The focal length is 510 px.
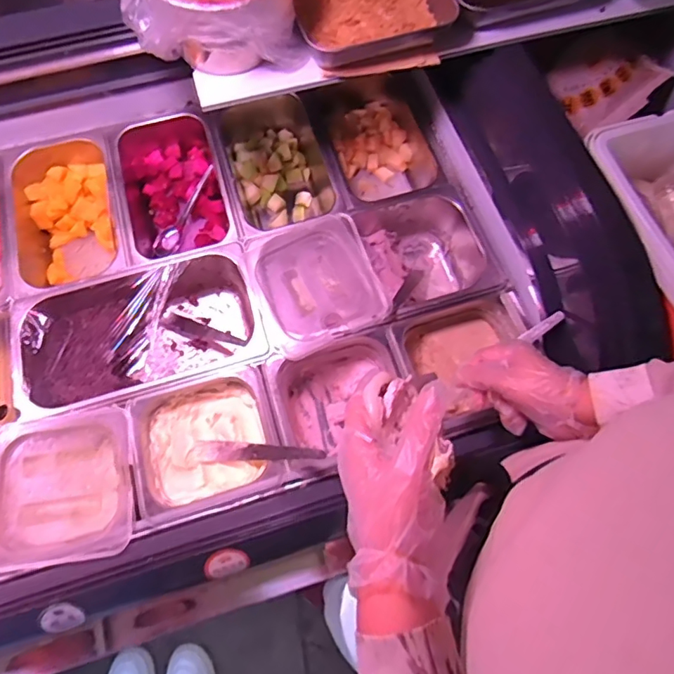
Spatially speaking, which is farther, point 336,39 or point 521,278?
point 521,278

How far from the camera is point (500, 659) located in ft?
1.025

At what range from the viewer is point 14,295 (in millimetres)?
678

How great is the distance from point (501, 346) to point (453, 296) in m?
0.162

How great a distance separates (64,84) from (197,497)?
0.649 metres

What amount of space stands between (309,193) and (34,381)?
50.0 cm

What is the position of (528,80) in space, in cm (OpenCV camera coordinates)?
(25.4, -34.3, 66.2)

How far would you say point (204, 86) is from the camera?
0.598m

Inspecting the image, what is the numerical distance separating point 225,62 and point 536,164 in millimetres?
411

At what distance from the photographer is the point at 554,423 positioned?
514mm

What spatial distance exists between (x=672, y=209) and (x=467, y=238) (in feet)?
0.996

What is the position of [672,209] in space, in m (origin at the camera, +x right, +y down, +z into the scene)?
(0.505, -0.197, 0.796)

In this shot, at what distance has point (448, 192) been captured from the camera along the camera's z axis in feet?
2.509

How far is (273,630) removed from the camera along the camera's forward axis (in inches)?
52.67

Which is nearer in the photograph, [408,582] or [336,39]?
[408,582]

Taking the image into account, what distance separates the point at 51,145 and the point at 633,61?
37.36 inches

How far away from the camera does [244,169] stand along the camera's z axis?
0.825 meters

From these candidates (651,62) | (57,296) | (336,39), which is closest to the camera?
(336,39)

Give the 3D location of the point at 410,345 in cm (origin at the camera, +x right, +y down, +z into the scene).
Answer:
(10.4, 0.8, 75.8)

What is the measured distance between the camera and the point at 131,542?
60.3 cm

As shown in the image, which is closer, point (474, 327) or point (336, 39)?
point (336, 39)

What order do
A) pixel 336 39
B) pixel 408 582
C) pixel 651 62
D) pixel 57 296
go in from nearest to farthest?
pixel 408 582 → pixel 336 39 → pixel 57 296 → pixel 651 62

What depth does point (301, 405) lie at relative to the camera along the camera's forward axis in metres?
0.760
